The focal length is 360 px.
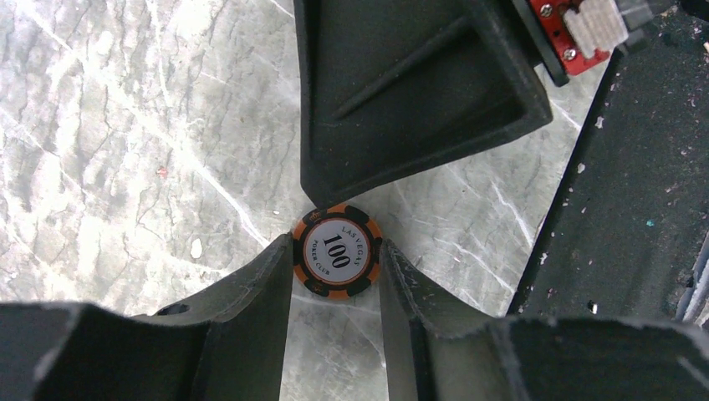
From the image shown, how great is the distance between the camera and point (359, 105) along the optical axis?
9.5 cm

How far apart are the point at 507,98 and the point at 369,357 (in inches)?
4.80

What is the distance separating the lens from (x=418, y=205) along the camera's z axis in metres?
0.153

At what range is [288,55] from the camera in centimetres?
15.4

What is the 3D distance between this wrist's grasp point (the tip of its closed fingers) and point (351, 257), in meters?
0.008

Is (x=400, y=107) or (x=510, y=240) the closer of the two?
(x=400, y=107)

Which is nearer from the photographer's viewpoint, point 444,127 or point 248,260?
point 444,127

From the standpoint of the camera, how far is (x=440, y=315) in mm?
73

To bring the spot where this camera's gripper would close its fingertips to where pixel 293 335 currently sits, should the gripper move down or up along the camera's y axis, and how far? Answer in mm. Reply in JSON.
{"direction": "down", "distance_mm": 40}

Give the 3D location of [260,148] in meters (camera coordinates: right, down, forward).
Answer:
(-0.040, -0.023, 0.155)

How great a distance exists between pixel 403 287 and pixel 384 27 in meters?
0.063

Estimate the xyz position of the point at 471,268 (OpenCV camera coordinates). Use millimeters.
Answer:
(50, 28, 153)

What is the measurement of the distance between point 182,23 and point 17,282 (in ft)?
0.442

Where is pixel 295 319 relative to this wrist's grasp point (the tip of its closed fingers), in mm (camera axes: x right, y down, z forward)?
(-19, 33, 5)

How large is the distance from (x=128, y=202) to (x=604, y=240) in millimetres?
205

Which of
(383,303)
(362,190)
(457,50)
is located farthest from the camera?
(383,303)

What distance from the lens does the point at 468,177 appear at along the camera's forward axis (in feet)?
0.502

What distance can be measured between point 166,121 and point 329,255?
91mm

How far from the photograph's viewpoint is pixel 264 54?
0.507 feet

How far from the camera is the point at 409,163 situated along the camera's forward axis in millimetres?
95

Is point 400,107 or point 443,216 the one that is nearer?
point 400,107

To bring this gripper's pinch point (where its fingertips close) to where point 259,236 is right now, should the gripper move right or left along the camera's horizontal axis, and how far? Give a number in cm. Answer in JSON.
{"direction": "left", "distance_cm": 3.4}

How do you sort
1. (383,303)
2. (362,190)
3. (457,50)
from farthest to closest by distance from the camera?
(383,303) → (362,190) → (457,50)

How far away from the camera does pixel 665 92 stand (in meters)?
0.150

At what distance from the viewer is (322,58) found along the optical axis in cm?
9.3

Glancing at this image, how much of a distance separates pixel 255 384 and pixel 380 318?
0.247 ft

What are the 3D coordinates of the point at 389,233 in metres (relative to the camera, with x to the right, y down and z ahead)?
(0.015, 0.013, 0.154)
